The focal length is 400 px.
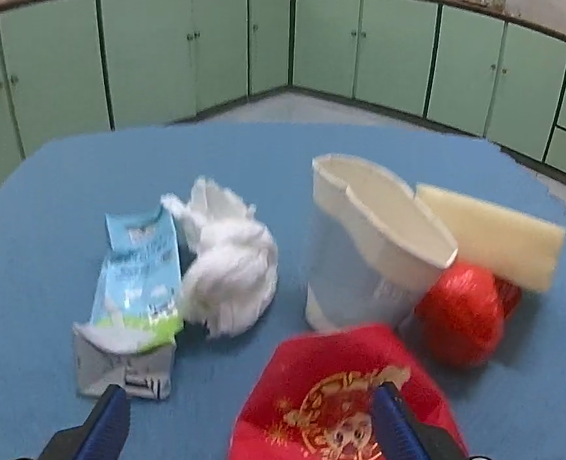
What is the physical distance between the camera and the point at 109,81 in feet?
4.77

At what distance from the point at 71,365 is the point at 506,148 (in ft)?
7.23

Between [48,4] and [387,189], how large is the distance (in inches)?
59.30

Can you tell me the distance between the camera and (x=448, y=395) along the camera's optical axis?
0.17m

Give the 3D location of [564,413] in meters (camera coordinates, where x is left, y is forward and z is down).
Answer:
(-0.151, 0.154, 0.088)

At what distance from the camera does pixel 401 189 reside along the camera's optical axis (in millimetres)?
166

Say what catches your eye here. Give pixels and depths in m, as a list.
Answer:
- crumpled white tissue (231, 263): 0.175 m
- tipped white paper cup (368, 243): 0.152 m
- flattened blue-and-white milk carton (137, 289): 0.200 m
- blue foam mat (4, 256): 0.232 m
- pale yellow sponge (491, 237): 0.185 m
- scrunched red bag (462, 312): 0.158 m

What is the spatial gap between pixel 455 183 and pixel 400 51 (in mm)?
1947

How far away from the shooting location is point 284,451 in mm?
125

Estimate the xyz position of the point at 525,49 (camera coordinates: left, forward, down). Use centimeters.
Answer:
(-120.3, 156.5, -92.9)

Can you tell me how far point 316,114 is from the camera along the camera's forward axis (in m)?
2.15

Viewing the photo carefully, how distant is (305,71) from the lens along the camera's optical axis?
239.2cm

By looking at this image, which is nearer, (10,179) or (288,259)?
(288,259)

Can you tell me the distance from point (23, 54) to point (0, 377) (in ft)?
4.63

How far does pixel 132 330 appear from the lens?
17.1cm

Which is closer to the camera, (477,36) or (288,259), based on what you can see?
(288,259)

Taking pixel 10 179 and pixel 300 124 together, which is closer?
pixel 10 179

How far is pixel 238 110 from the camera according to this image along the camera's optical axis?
2133 mm
